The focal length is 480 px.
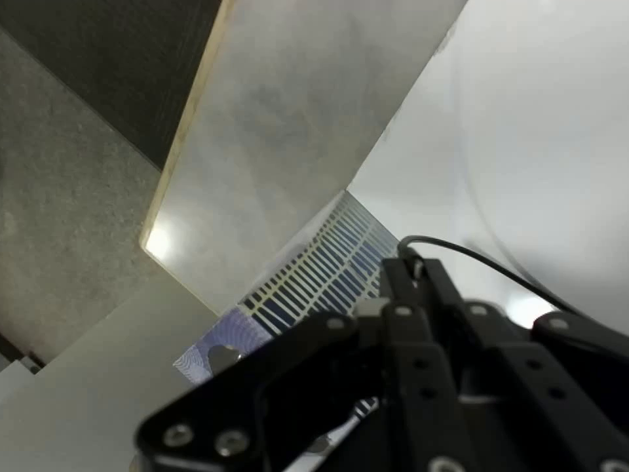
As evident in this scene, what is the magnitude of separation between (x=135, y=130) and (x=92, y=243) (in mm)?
868

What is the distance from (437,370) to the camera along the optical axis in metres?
0.095

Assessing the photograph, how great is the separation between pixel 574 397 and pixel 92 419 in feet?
2.319

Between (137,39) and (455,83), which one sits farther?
(137,39)

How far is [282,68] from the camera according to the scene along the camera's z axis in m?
0.332

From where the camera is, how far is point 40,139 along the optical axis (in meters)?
2.104

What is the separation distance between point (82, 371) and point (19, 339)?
377.2cm

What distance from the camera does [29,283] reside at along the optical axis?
10.114ft

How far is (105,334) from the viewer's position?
0.720 meters

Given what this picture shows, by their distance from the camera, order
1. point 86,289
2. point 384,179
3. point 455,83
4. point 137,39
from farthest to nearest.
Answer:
point 86,289, point 137,39, point 384,179, point 455,83

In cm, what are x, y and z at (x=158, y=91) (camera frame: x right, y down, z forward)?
(-49.9, -46.5, 156.6)

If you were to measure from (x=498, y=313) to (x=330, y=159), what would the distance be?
0.237 metres

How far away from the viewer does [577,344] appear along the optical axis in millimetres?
111

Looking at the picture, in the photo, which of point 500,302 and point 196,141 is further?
point 196,141

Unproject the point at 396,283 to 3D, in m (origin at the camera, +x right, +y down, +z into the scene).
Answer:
(0.025, 0.015, 0.147)

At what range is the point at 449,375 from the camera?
9.4 centimetres

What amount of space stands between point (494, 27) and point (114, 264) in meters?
2.385

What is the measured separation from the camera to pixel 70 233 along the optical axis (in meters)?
2.427

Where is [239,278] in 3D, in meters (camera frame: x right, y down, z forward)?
(-0.075, 0.043, 0.487)

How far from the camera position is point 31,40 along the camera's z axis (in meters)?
1.774

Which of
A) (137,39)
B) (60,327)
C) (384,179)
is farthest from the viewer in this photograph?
(60,327)

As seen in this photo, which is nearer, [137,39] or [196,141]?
[196,141]

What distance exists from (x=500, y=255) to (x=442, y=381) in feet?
0.800
